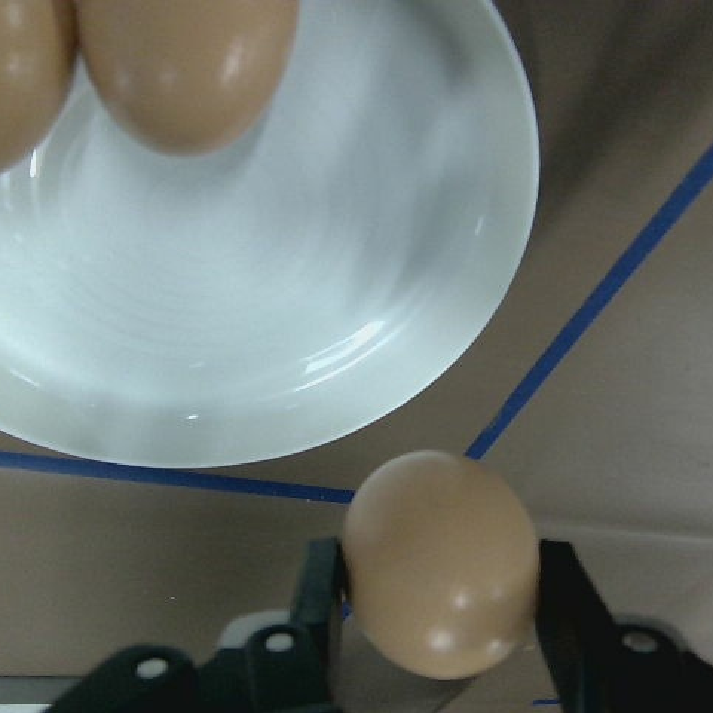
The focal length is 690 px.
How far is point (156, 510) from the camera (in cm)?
29.9
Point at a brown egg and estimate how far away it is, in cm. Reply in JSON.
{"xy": [186, 73], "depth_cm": 13.9}
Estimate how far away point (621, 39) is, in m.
0.192
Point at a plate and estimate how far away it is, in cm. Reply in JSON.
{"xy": [121, 303], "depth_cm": 21.6}
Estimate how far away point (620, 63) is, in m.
0.197
